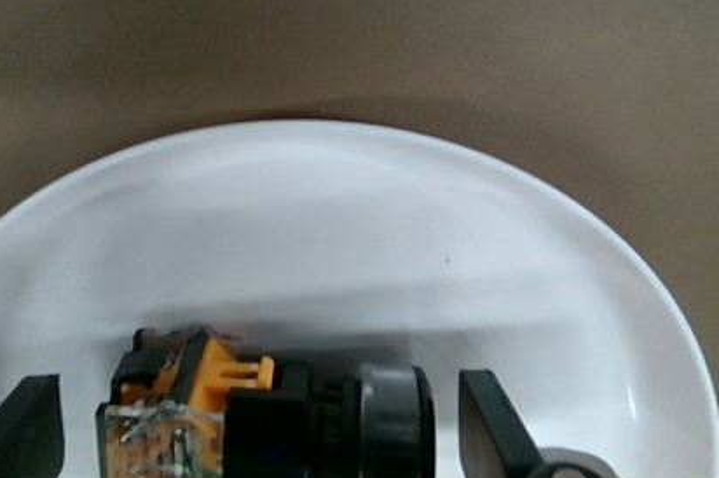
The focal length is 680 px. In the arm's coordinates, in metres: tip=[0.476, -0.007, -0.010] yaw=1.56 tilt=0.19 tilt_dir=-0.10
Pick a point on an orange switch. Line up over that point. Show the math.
Orange switch: pixel (248, 459)
Going straight down, the gripper lands at: (259, 384)
Error right in the image ≈ 0.000 m
Error up in the image ≈ 0.007 m (as if seen from straight overhead; perspective puts the point's pixel below the landing spot)
Image right, in the arm's axes = (cos(yaw), sin(yaw)) = (cos(1.56), sin(1.56)) = (0.011, 1.000)
Image up, in the arm's axes = (-sin(yaw), cos(yaw)) = (-1.000, 0.011)
Move = error right · image right + error up · image up = 0.000 · (0.011, 1.000) + 0.007 · (-1.000, 0.011) = (-0.007, 0.000) m
Goal = tip + move = (0.476, -0.007) + (-0.007, 0.000) = (0.469, -0.007) m
Length of the move = √((-0.007)² + 0.000²) = 0.007 m
Lined up before moving (within 0.02 m)? 0.007 < 0.02, so yes
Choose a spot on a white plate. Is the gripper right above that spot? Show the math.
White plate: pixel (301, 224)
Going straight down, the gripper lands at: (259, 384)
Error right in the image ≈ 0.011 m
Error up in the image ≈ 0.044 m
Image right, in the arm's axes = (cos(yaw), sin(yaw)) = (cos(1.56), sin(1.56)) = (0.011, 1.000)
Image up, in the arm's axes = (-sin(yaw), cos(yaw)) = (-1.000, 0.011)
Move = error right · image right + error up · image up = 0.011 · (0.011, 1.000) + 0.044 · (-1.000, 0.011) = (-0.044, 0.011) m
Goal = tip + move = (0.476, -0.007) + (-0.044, 0.011) = (0.432, 0.004) m
Length of the move = √((-0.044)² + 0.011²) = 0.045 m
Lined up (within 0.02 m)? 0.045 ≥ 0.02, so no
